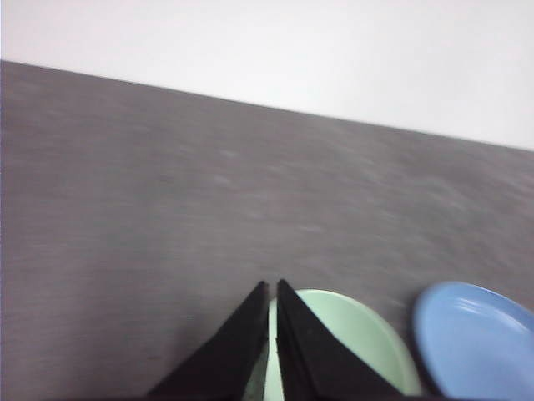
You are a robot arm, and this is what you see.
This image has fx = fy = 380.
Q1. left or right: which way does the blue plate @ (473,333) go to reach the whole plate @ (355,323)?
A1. left

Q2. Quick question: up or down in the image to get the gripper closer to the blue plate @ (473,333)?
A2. down

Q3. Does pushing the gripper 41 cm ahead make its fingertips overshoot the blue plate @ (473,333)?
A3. Yes

